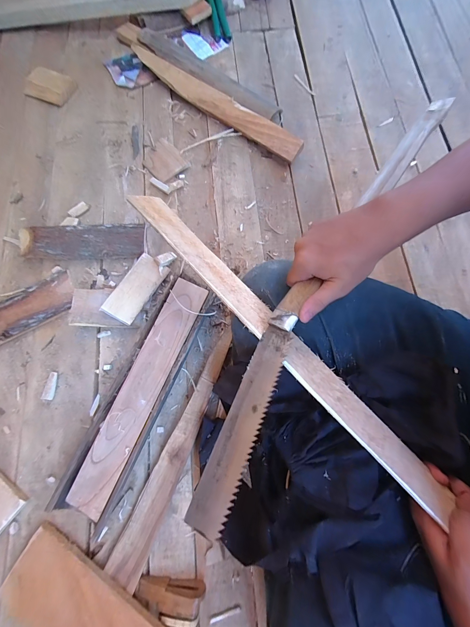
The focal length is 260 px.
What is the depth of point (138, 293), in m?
0.50
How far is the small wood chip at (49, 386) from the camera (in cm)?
47.4
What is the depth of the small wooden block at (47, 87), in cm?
68.8
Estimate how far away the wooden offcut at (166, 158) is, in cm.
61.5
